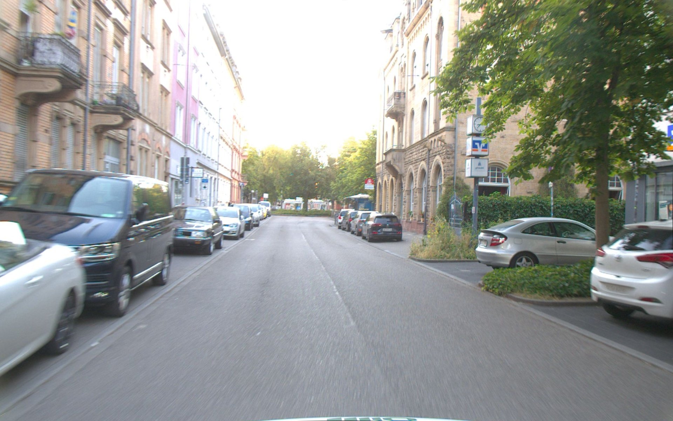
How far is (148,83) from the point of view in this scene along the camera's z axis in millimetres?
27817

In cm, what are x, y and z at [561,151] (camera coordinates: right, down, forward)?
(433, -105, 1114)

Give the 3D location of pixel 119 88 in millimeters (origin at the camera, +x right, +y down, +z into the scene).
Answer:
(-9268, -4700, 23539)

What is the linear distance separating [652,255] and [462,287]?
4.50 metres

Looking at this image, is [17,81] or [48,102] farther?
[48,102]

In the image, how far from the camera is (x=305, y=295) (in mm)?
9902

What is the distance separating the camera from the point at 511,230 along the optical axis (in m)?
13.8

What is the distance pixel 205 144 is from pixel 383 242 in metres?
24.5

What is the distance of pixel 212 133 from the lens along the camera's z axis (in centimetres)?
5159

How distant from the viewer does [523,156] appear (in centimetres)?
1259

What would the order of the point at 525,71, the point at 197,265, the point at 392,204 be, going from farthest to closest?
the point at 392,204, the point at 197,265, the point at 525,71

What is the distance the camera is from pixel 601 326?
8.03 metres

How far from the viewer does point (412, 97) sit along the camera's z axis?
37.1 m

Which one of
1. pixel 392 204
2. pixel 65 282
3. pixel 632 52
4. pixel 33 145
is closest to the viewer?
pixel 65 282

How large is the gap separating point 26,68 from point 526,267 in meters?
13.0

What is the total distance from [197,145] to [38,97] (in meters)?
26.8

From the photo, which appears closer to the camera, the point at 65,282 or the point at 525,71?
the point at 65,282

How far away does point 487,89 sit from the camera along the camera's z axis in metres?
12.6

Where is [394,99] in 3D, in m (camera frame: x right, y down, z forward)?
(3.58, -7.01, 38.89)

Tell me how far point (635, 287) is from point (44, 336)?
286 inches

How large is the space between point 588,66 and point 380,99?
41684 millimetres

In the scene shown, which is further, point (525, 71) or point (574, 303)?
point (525, 71)

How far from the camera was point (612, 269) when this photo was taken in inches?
328
